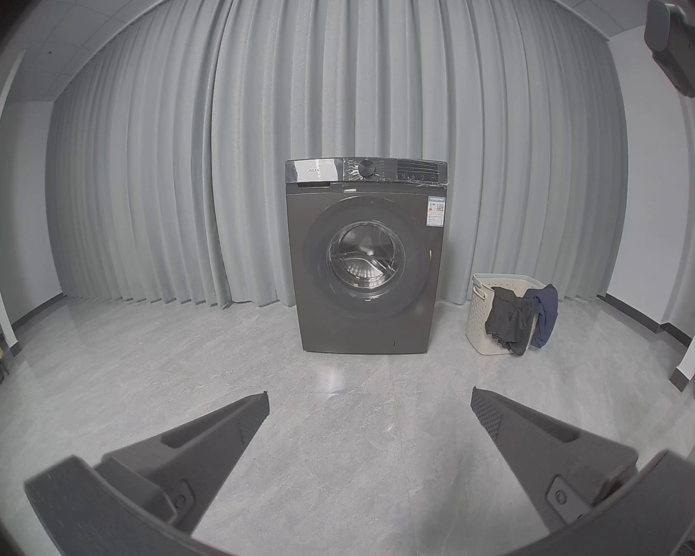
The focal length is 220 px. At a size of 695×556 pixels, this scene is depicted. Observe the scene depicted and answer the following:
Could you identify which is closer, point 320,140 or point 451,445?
point 451,445

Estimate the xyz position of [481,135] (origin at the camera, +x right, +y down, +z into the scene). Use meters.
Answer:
(0.792, -0.878, 1.023)

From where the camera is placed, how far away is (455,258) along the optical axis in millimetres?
1354

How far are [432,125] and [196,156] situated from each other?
1501mm

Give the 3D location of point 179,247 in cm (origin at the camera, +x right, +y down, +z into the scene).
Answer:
(-125.1, -23.8, 138.7)

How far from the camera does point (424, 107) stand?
1.067m

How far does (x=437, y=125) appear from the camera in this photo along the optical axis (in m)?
1.064

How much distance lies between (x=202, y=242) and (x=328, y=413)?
1.344 metres

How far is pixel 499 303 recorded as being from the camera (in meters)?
0.751

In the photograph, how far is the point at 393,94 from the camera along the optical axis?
40.91 inches

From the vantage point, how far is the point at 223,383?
802 mm

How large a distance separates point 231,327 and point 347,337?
0.776m

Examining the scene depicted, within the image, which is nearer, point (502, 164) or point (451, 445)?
point (451, 445)

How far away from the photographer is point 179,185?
123.3 centimetres

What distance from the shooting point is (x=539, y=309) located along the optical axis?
73.4 cm

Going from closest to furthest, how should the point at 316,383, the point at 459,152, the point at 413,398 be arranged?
the point at 413,398 → the point at 316,383 → the point at 459,152

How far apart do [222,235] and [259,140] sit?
657mm

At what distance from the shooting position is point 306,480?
45.3 cm

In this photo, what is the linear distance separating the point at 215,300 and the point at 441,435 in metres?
1.617

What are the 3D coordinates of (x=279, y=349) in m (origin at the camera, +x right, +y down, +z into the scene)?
(-0.345, 0.356, 1.035)

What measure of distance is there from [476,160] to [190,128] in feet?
5.986

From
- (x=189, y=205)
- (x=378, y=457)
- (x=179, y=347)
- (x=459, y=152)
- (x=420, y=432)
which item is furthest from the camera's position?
(x=189, y=205)

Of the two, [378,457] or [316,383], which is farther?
[316,383]
